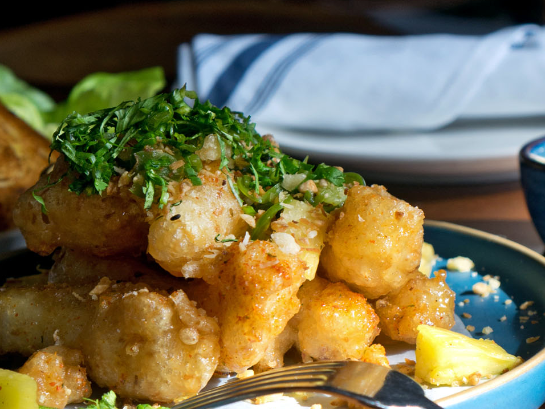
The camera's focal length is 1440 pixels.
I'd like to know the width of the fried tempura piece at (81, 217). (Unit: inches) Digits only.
1.1
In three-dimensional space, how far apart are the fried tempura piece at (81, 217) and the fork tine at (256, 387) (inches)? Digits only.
3.3
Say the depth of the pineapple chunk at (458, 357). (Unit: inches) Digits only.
16.3
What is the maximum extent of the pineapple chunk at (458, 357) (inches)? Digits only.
1.2
